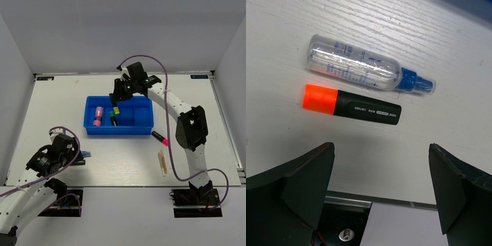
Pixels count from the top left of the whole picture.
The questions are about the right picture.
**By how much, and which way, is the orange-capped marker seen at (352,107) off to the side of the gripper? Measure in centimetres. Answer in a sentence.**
Compared with the fingertips, the orange-capped marker seen at (352,107) sits off to the side by 3.2 cm left.

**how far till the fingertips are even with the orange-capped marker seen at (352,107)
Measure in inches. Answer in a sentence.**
The fingertips would draw even with the orange-capped marker seen at (352,107) after a forward move of 2.6 in.

